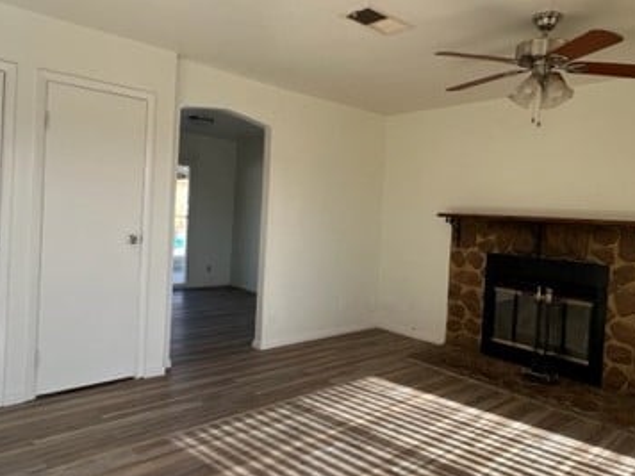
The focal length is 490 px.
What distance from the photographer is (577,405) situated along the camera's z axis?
339 centimetres

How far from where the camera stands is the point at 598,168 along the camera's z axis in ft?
12.6

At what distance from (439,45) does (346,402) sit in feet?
8.39

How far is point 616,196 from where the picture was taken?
3.73m

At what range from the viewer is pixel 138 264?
12.6 ft

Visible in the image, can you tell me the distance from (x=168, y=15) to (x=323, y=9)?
1.00 m

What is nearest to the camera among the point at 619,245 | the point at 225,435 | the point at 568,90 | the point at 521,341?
the point at 568,90

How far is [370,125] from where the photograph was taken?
18.0 ft

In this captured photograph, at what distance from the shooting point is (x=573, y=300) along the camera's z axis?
3.94 m

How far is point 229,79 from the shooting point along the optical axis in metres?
4.31

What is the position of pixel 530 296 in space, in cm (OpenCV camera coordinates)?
(194, 52, 425)

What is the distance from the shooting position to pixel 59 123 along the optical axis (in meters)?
3.41

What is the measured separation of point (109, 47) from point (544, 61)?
2.89 meters

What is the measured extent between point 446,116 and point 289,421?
3.43 m

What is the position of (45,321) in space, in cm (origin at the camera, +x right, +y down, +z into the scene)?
(-180, 56, 348)

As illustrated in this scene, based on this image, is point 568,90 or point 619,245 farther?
point 619,245

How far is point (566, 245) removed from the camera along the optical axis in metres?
3.98

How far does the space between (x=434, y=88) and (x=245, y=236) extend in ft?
15.6

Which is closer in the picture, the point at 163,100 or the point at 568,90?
the point at 568,90

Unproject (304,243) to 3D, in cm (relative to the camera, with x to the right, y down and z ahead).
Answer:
(-11, 5, 503)

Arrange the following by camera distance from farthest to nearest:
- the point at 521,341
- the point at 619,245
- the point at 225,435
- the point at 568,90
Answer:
the point at 521,341
the point at 619,245
the point at 225,435
the point at 568,90

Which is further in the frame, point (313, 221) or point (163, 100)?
point (313, 221)

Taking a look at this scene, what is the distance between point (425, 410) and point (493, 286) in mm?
1692
